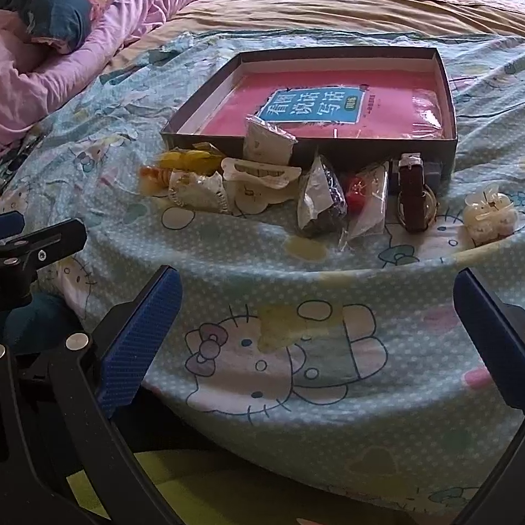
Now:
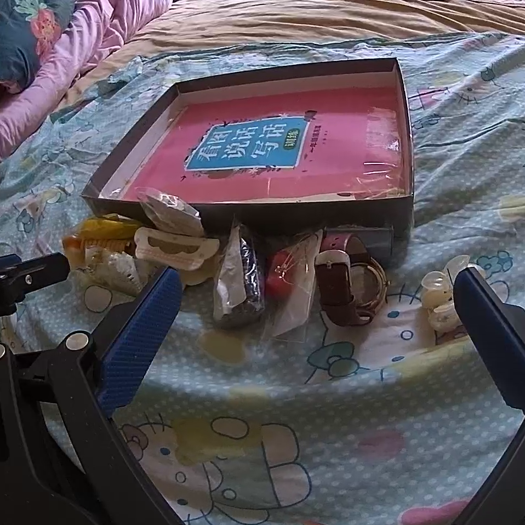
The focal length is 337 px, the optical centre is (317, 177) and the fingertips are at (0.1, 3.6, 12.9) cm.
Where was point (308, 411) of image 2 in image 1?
[383, 291]
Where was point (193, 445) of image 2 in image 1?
[278, 332]
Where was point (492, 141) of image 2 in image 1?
[513, 117]
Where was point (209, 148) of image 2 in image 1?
[276, 106]
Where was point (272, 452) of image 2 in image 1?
[353, 329]
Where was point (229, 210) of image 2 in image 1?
[313, 143]
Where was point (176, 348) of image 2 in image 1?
[262, 252]
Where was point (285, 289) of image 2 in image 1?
[361, 200]
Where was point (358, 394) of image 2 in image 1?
[425, 273]
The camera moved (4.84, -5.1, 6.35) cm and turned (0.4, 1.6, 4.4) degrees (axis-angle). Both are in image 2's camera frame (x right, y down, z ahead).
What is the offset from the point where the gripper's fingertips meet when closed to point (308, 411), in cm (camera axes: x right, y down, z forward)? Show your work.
Match in image 1: (383, 291)
Lens distortion: too large to triangulate
Depth ≈ 14.5 cm
Right of the camera ≈ -0.5 cm
Down from the camera ≈ 12.2 cm
Offset = (right, down, depth) − fingertips = (-0.5, 12.2, 14.5) − (0.1, 3.6, 12.9) = (-0.6, 8.6, 1.6) cm
Between the fingers? no
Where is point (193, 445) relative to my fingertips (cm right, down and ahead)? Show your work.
Match in image 1: (278, 332)
Lens distortion: too large to triangulate
Depth ≈ 13.9 cm
Right of the camera ≈ -7.2 cm
Down from the camera ≈ 15.6 cm
Offset = (right, down, depth) − fingertips = (-7.2, 15.6, 13.9) − (0.1, 3.6, 12.9) = (-7.3, 12.0, 1.0) cm
Between the fingers? no
